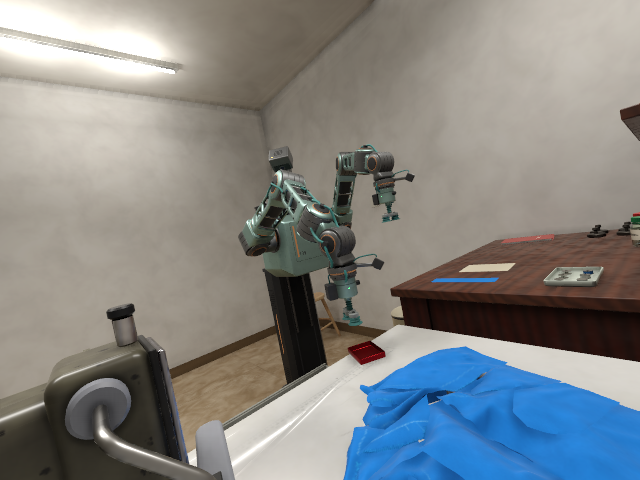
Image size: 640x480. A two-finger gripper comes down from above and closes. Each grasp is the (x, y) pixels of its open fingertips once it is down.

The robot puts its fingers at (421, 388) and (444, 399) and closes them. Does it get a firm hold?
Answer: Yes

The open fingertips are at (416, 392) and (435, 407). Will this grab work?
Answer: Yes

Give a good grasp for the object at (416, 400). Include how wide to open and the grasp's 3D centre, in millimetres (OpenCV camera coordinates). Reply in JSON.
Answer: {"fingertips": [[404, 398], [421, 412]], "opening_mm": 39, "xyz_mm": [131, 234, 405]}

